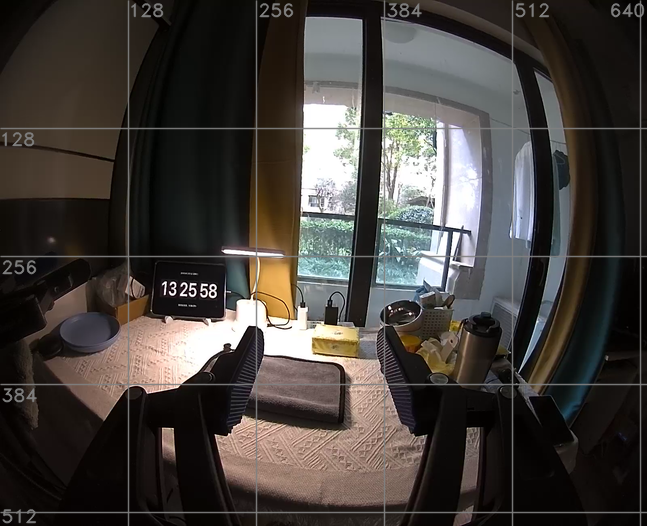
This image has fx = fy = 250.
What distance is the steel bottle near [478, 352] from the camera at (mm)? 386
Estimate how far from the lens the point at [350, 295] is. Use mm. 870
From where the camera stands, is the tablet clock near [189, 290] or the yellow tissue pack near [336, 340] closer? yellow tissue pack
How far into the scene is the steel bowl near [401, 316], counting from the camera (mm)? 667
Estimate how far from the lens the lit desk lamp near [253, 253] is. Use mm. 584
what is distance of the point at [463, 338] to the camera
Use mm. 421
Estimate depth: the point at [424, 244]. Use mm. 2406
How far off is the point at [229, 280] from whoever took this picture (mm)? 770
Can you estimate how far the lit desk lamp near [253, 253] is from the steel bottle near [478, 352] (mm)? 539
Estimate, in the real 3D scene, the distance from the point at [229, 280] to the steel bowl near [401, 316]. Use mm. 538
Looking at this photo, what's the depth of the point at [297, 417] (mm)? 371
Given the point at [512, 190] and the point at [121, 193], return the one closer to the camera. point at [121, 193]
